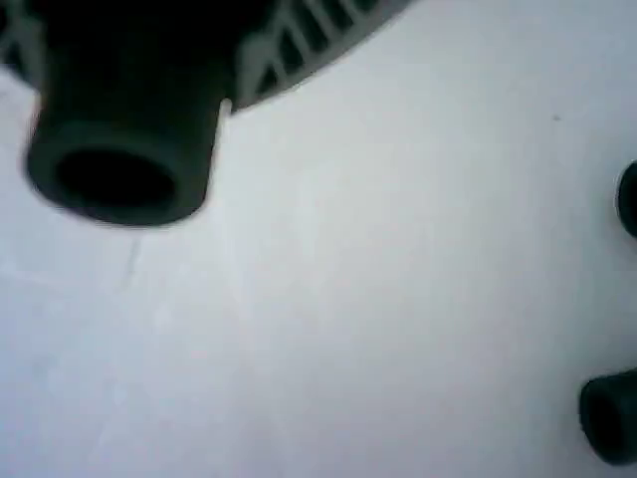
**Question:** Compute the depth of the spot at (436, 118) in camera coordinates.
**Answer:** 0.205 m

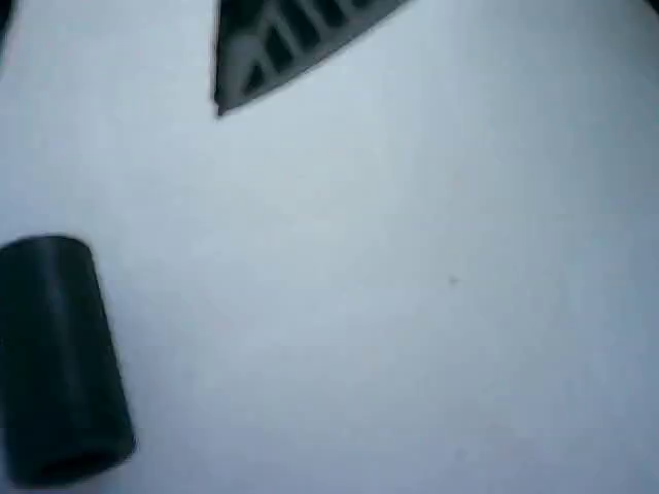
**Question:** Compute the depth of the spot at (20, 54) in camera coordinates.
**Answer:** 0.176 m

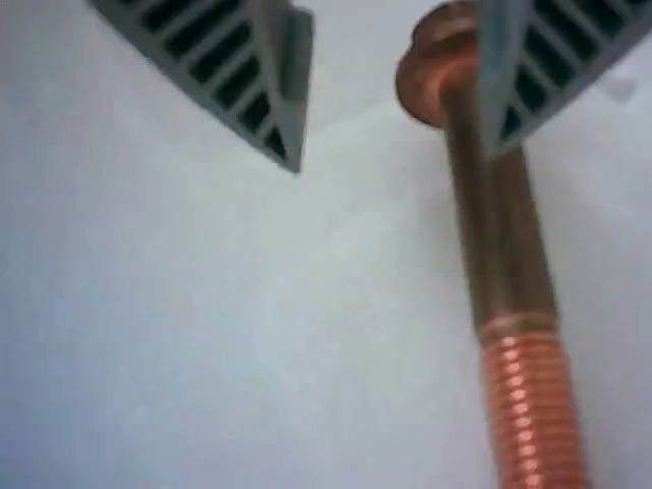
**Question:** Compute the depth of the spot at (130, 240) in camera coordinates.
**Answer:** 0.134 m

